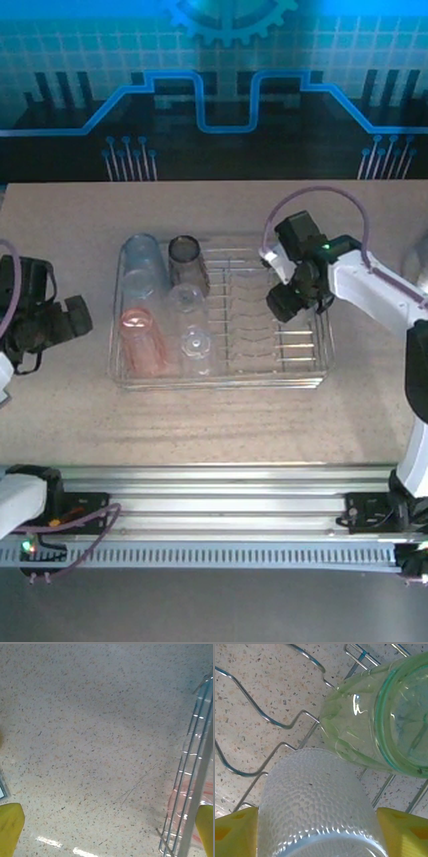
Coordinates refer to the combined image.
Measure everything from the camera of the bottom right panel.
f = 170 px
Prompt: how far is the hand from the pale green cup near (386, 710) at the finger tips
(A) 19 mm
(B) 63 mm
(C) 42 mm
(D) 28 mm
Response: (B)

